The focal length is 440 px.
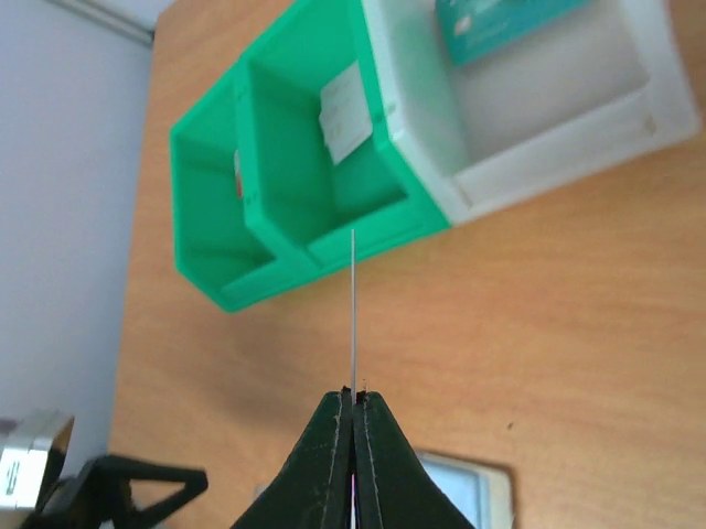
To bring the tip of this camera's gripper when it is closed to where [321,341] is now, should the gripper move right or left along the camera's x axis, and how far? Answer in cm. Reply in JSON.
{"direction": "left", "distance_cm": 2.4}

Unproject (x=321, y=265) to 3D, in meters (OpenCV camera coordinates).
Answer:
(-0.020, 0.003, 0.313)

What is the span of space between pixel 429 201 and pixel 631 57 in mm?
127

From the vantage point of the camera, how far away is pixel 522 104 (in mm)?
260

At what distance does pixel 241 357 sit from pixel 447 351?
23.2cm

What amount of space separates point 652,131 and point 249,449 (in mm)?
396

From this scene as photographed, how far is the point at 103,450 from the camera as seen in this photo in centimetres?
69.6

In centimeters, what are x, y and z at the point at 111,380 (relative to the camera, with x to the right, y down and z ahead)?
(-38.7, 19.5, 70.1)

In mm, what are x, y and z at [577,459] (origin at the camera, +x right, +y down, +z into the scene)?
(119, 103, 224)

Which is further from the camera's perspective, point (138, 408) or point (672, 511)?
point (138, 408)

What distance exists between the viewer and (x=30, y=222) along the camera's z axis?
24.27 inches

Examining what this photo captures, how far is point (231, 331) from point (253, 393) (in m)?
0.072

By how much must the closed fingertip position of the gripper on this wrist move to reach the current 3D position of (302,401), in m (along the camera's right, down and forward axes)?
(-0.040, 0.085, 0.272)

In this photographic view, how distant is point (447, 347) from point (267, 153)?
18.6 centimetres

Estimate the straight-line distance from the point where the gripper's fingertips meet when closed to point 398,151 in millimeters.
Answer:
166

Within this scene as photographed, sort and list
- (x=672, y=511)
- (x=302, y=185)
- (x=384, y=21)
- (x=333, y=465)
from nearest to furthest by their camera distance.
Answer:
(x=333, y=465) → (x=672, y=511) → (x=384, y=21) → (x=302, y=185)

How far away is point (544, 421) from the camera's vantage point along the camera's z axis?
237mm

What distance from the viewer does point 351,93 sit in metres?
0.347

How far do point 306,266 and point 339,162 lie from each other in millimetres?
93

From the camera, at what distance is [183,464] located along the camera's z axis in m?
0.489

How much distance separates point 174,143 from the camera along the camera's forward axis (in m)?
0.407

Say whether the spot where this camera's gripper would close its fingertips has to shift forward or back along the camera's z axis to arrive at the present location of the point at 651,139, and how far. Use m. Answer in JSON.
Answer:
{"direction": "forward", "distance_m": 0.093}

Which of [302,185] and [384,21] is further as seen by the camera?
[302,185]

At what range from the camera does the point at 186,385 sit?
50.0cm

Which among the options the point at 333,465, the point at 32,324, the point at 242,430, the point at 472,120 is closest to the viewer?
the point at 333,465

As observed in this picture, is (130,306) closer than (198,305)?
No

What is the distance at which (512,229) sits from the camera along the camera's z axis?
0.260 metres
